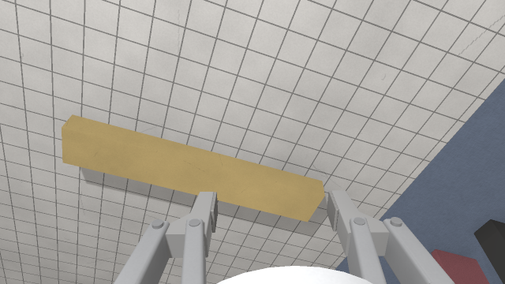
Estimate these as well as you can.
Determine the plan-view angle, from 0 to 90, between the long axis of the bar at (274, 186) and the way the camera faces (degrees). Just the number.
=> 75
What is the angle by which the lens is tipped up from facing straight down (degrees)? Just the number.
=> 38
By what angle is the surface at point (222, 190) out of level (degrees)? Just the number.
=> 0
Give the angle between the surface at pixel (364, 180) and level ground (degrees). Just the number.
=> 0
